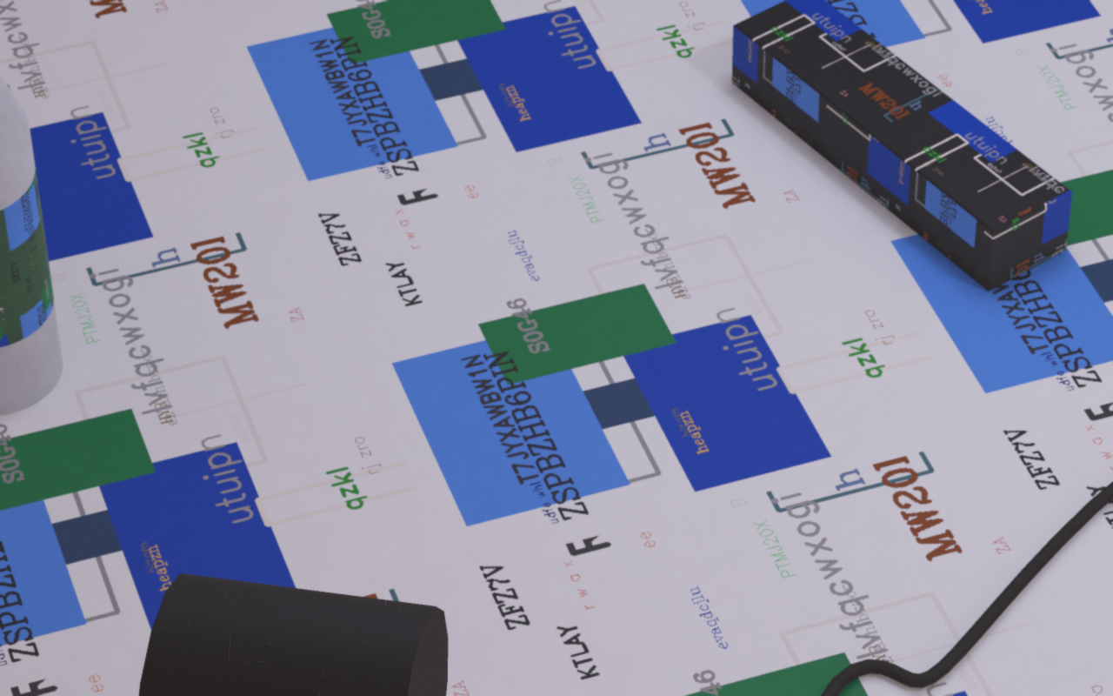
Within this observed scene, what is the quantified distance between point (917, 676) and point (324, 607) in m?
0.55

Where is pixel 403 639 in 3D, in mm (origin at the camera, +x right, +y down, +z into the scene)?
(-42, 79, 1028)

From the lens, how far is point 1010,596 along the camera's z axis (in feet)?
5.16

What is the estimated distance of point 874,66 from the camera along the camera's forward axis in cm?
178.1

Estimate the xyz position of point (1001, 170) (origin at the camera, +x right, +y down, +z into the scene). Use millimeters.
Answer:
(203, -81, 1725)

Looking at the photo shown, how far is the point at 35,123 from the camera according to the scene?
1.82 metres

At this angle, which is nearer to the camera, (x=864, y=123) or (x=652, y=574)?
(x=652, y=574)

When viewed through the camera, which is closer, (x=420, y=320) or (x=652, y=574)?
(x=652, y=574)

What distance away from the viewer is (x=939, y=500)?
5.324 ft

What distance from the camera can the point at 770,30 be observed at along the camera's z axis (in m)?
1.80

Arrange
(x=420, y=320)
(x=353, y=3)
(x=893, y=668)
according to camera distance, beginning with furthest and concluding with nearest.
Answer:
1. (x=353, y=3)
2. (x=420, y=320)
3. (x=893, y=668)

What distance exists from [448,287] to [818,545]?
0.23 metres

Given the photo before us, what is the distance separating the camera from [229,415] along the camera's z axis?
65.65 inches

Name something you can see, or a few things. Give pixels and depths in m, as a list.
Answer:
- box (902, 140): 1.741 m

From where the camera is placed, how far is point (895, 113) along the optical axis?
1.75m

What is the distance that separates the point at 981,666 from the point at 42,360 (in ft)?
1.43

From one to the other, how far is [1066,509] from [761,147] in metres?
0.27

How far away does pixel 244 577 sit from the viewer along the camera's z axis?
1.59 metres
